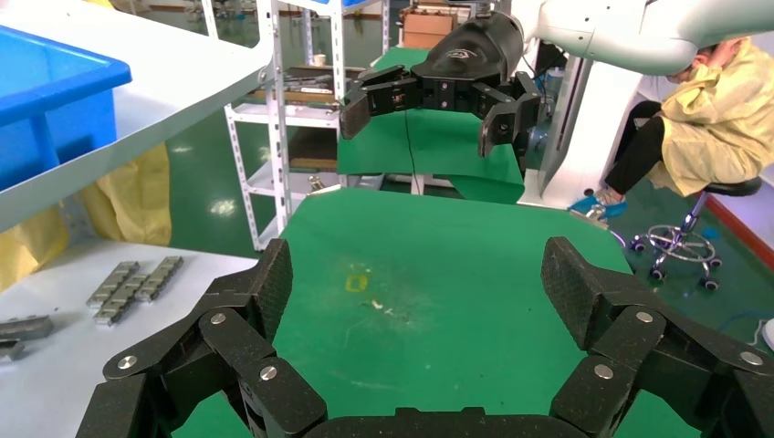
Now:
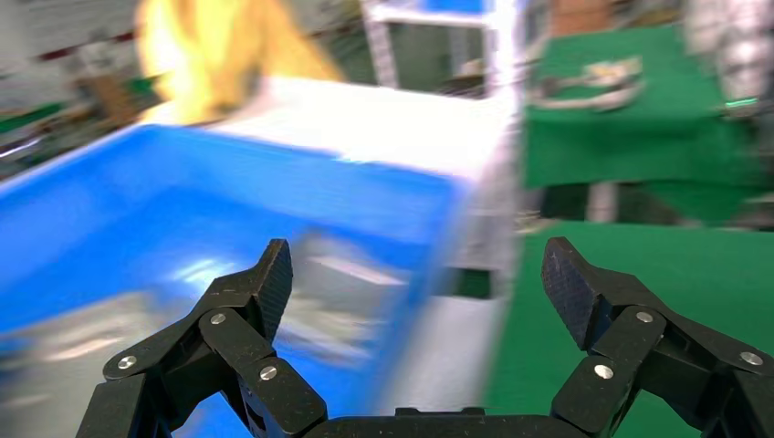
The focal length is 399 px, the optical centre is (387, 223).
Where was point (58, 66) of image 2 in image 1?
out of view
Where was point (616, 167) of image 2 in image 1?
[420, 160]
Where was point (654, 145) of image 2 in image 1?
[453, 143]
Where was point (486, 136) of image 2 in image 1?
[234, 69]
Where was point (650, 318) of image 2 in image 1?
on the gripper
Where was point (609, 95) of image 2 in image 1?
hidden
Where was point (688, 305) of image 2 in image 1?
[421, 250]
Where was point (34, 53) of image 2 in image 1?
out of view
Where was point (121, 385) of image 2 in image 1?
on the gripper
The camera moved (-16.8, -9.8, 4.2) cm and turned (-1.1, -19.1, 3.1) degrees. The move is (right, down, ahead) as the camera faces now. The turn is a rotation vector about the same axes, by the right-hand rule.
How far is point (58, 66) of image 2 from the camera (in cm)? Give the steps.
Match in image 1: out of view, so can't triangulate
Depth by eye ≈ 297.4 cm
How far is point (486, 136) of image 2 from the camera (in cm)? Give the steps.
Match in image 1: (234, 69)
Lens distortion: small
Without the rotation = (234, 69) rotated by (1.1, 19.1, -3.1) degrees = (366, 76)
Shift in x = 366 − 486 = -120 px
Pixels from centre = 366 − 387 = -21 px
Depth = (focal length × move right − pixels from centre × move ahead) / shift = (399 × (-16.8) − (-21) × 4.2) / (-120) = (-6703.2 − (-88.2)) / (-120) = -6615 / (-120) = 55.1 cm
